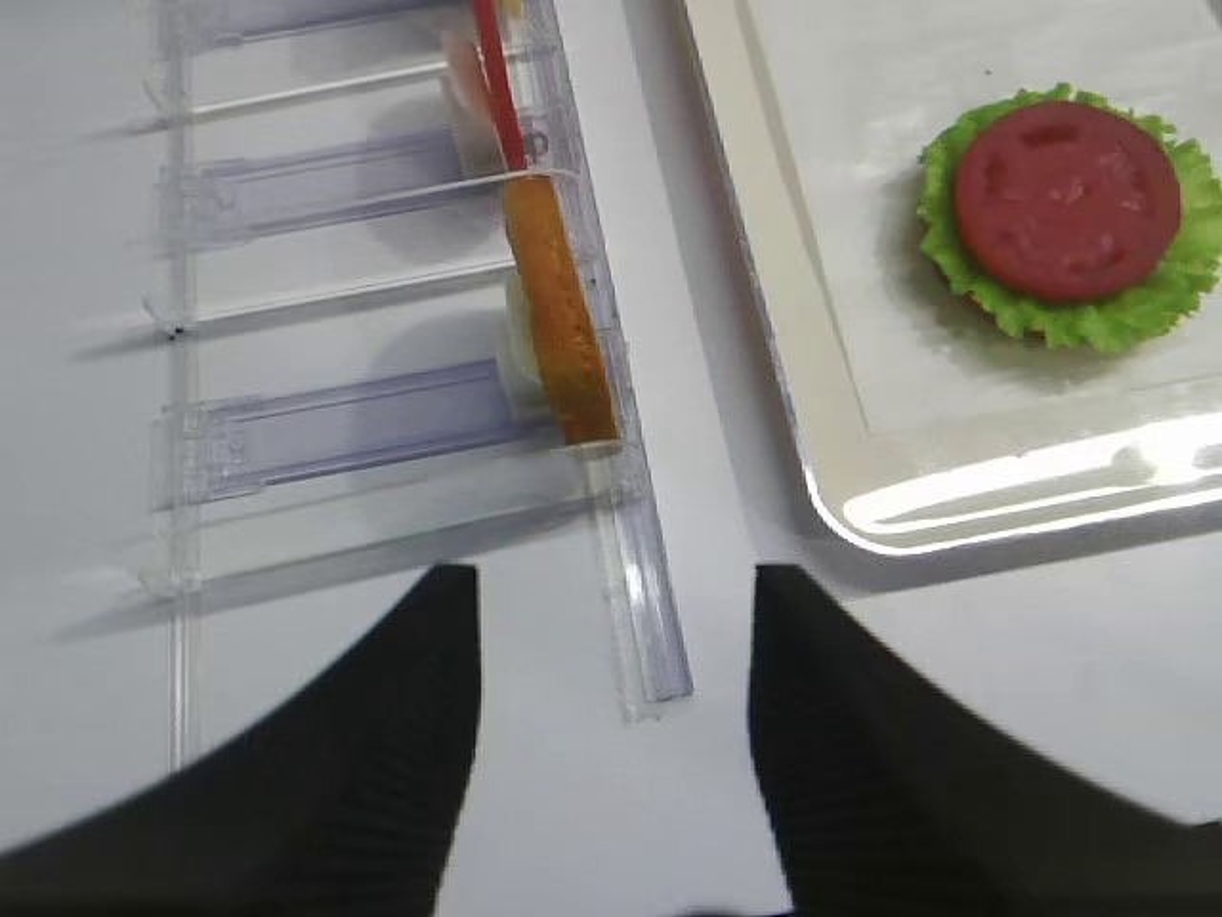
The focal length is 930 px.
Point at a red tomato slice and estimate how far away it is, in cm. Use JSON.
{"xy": [1066, 191], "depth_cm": 35.4}
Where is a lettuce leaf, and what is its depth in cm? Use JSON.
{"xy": [1114, 323], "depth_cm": 34.1}
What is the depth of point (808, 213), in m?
0.390
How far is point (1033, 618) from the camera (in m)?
0.330
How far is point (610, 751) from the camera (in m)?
0.320
